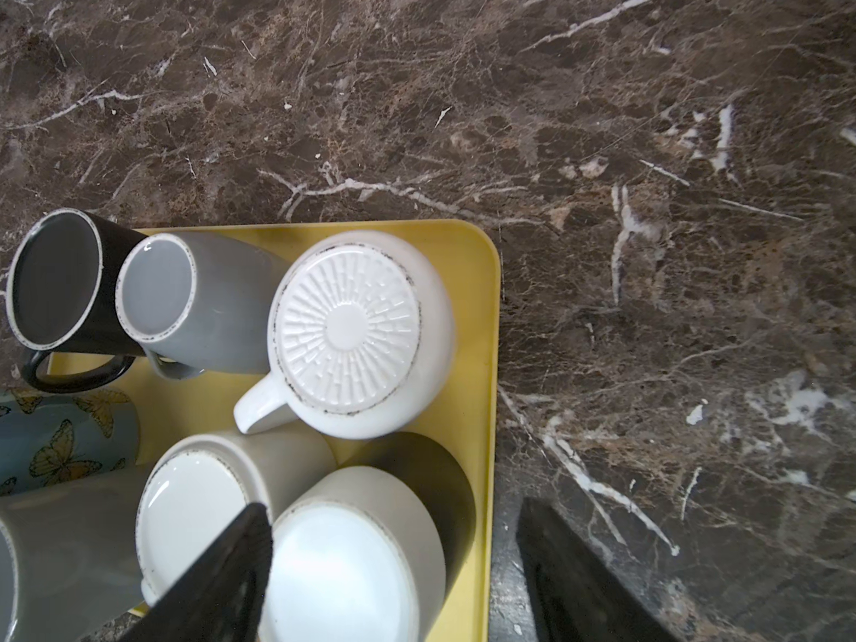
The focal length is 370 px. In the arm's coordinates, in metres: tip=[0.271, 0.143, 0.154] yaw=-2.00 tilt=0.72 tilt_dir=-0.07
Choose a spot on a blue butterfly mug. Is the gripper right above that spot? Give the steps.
Blue butterfly mug: at (42, 440)
Spot straight below the gripper: (461, 444)
Gap right in the image ≈ -0.257 m
Gap up in the image ≈ 0.003 m
Image right, in the arm's axes = (cos(yaw), sin(yaw)) = (cos(-2.00), sin(-2.00)) = (-0.416, -0.909)
Image up, in the arm's axes = (-sin(yaw), cos(yaw)) = (0.909, -0.416)
Move = gap right · image right + gap up · image up = -0.257 · (-0.416, -0.909) + 0.003 · (0.909, -0.416) = (0.110, 0.232) m
New position = tip + move = (0.271, 0.143) + (0.110, 0.232) = (0.381, 0.375) m
Distance to move = √(0.110² + 0.232²) = 0.257 m
Lined up (within 0.02 m)? 0.257 ≥ 0.02, so no
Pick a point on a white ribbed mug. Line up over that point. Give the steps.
White ribbed mug: at (349, 325)
Spot straight below the gripper: (461, 444)
Gap right in the image ≈ -0.036 m
Gap up in the image ≈ 0.058 m
Image right, in the arm's axes = (cos(yaw), sin(yaw)) = (cos(-2.00), sin(-2.00)) = (-0.416, -0.909)
Image up, in the arm's axes = (-sin(yaw), cos(yaw)) = (0.909, -0.416)
Move = gap right · image right + gap up · image up = -0.036 · (-0.416, -0.909) + 0.058 · (0.909, -0.416) = (0.068, 0.009) m
New position = tip + move = (0.271, 0.143) + (0.068, 0.009) = (0.339, 0.152) m
Distance to move = √(0.068² + 0.009²) = 0.069 m
Lined up before moving (within 0.02 m)? 0.069 ≥ 0.02, so no
